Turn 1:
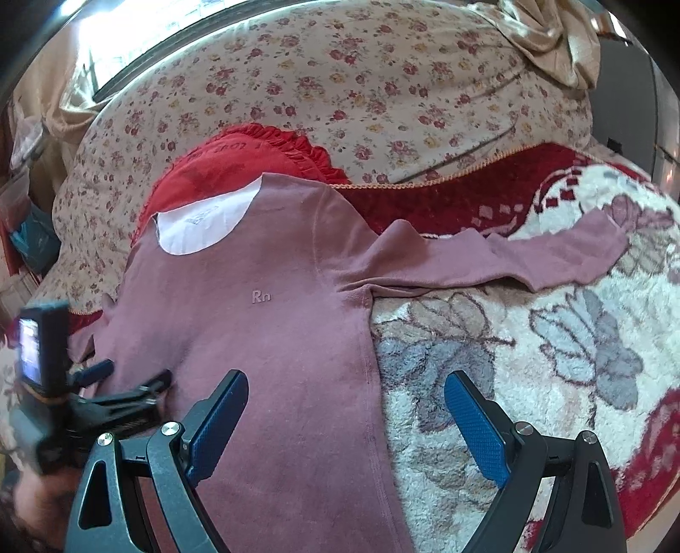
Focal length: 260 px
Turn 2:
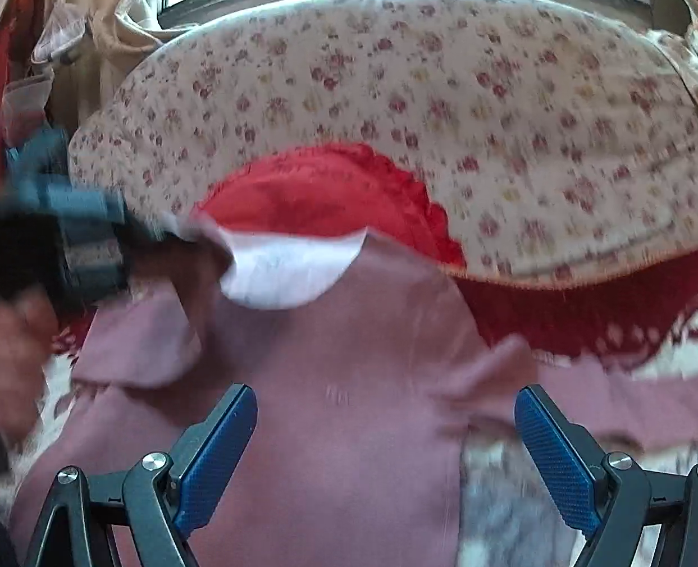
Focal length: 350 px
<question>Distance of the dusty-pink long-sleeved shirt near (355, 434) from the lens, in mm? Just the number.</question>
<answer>253</answer>
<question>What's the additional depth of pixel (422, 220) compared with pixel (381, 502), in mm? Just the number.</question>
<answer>202</answer>
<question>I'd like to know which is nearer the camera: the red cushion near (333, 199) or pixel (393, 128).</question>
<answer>red cushion near (333, 199)</answer>
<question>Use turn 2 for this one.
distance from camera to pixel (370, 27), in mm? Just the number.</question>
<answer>448</answer>
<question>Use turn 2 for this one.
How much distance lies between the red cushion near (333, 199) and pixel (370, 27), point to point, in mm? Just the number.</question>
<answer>326</answer>
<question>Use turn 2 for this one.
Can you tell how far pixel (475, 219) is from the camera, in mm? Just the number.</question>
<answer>435</answer>
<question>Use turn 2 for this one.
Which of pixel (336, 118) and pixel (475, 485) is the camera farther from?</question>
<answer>pixel (336, 118)</answer>
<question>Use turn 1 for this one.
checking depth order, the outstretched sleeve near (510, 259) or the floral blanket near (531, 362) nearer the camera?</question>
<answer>floral blanket</answer>
